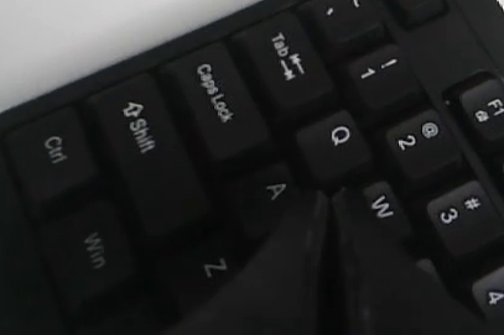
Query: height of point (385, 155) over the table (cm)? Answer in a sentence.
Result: It's 2.0 cm up.
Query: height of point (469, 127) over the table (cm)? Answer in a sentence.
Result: Its height is 2.1 cm.
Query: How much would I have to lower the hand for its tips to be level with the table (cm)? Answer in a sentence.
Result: The tips are 3.3 cm up.
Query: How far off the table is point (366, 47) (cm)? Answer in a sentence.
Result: It's 1.9 cm up.
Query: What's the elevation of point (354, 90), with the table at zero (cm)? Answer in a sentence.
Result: It's 2.0 cm up.
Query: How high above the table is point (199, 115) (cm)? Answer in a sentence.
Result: Its height is 1.9 cm.
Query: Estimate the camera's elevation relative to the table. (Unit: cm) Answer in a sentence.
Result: It's 15.6 cm up.
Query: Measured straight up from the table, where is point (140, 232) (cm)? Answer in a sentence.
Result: It's 1.7 cm up.
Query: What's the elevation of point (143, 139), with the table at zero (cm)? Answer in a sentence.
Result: Its height is 1.8 cm.
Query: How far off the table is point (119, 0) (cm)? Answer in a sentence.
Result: It's 0.0 cm up.
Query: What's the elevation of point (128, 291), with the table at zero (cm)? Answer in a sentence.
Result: Its height is 1.7 cm.
